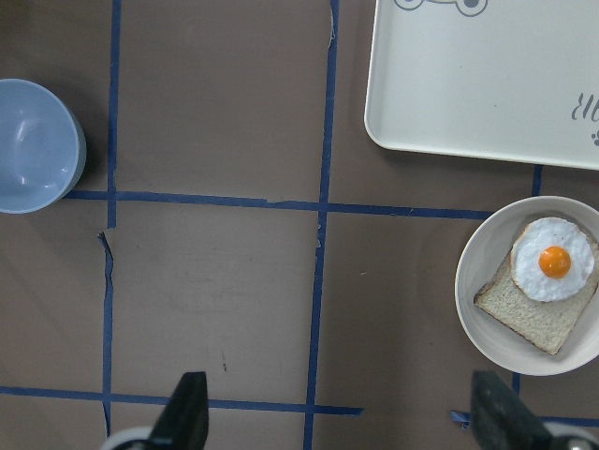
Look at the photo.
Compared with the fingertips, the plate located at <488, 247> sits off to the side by 20cm to the right.
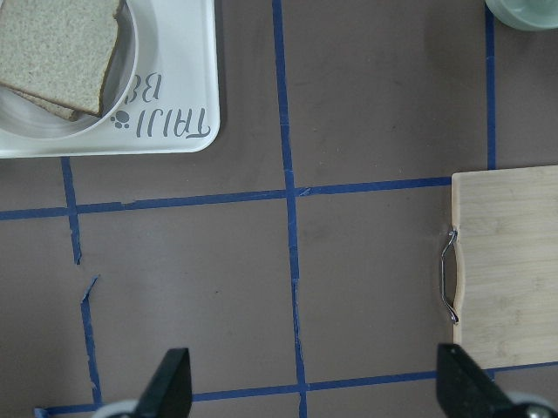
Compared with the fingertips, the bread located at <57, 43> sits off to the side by 23cm to the left.
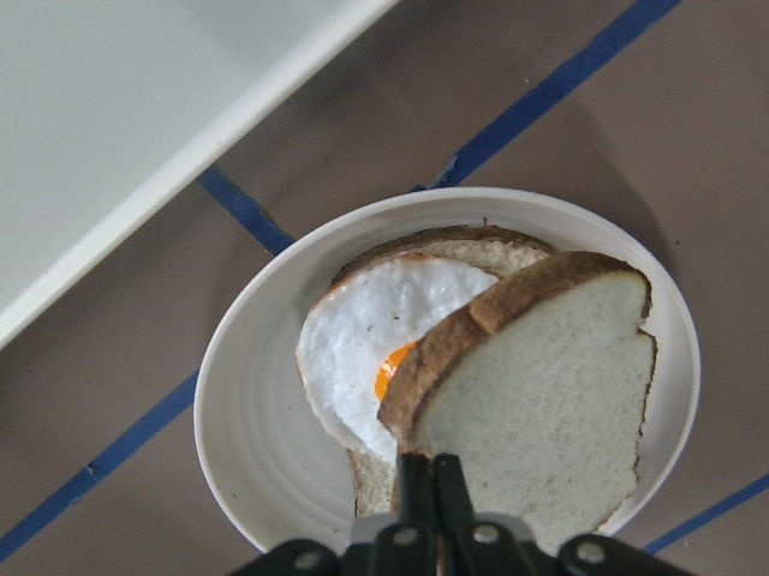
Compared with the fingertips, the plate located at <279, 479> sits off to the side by 6cm to the left.
